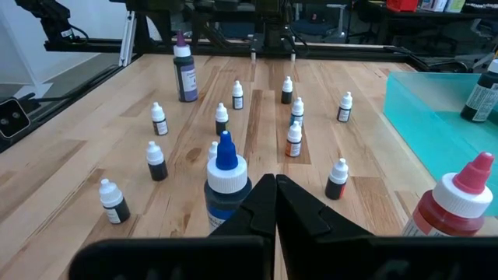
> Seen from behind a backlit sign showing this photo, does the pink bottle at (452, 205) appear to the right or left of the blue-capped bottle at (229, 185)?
Left.
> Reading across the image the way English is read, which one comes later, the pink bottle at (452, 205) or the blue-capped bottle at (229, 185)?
The pink bottle.
